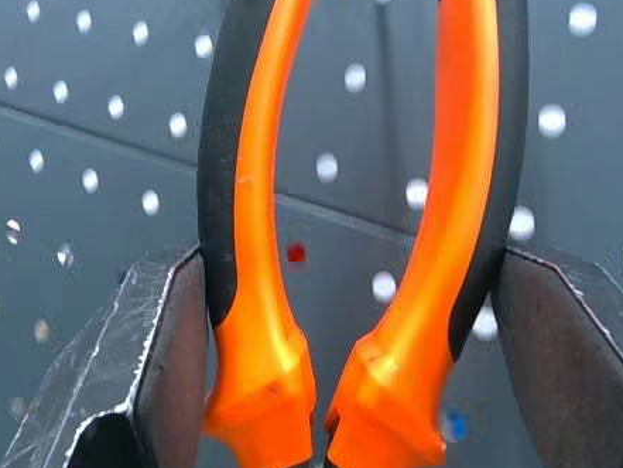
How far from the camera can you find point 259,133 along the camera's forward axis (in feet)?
0.297

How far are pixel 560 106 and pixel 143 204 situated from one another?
0.399ft

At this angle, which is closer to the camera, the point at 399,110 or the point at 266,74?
the point at 266,74

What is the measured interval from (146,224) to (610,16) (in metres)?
0.139

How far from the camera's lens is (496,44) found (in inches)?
3.42

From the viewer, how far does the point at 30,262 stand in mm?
184

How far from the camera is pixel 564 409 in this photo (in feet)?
0.250

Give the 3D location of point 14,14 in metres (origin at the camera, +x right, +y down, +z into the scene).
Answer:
(-0.107, -0.079, 0.194)

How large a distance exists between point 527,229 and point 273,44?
8.2cm

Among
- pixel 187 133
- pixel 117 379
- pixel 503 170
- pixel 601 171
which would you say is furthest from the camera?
pixel 187 133

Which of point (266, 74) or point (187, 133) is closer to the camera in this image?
point (266, 74)

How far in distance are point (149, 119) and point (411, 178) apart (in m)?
0.084

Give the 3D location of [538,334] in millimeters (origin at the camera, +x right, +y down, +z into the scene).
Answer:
(34, 15, 85)

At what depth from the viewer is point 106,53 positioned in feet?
0.588

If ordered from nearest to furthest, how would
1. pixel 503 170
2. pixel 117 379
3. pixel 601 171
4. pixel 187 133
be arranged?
pixel 117 379 → pixel 503 170 → pixel 601 171 → pixel 187 133

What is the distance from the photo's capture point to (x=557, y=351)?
79mm

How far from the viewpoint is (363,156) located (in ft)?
0.501

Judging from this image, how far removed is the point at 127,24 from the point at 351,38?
76mm

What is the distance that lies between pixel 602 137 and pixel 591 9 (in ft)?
0.107

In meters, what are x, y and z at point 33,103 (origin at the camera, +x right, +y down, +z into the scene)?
(-0.096, -0.045, 0.188)

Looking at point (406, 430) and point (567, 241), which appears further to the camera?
point (567, 241)

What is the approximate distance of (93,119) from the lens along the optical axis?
18.0cm

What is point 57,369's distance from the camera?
66 mm
